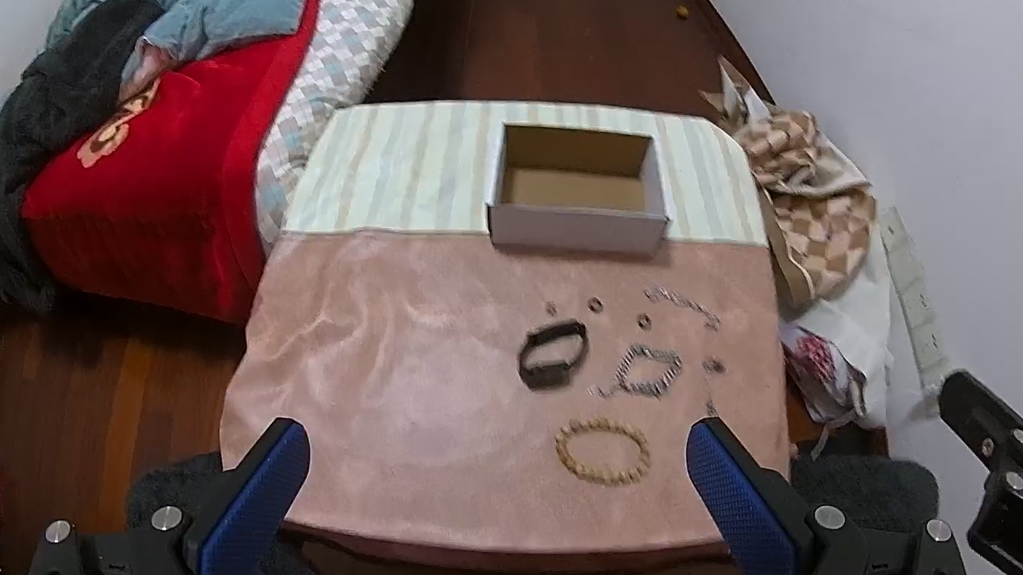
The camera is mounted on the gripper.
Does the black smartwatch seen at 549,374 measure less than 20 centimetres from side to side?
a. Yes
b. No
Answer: a. Yes
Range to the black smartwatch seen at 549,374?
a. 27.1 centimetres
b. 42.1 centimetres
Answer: b. 42.1 centimetres
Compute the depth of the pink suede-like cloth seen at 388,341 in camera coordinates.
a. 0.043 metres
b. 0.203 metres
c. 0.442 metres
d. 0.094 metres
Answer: c. 0.442 metres
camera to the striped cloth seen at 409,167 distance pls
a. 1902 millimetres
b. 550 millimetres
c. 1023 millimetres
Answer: b. 550 millimetres
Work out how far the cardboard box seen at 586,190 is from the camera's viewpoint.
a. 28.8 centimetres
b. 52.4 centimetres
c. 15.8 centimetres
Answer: b. 52.4 centimetres
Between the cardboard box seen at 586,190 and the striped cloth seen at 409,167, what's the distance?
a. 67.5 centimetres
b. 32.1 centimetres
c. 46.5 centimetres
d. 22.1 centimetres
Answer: d. 22.1 centimetres
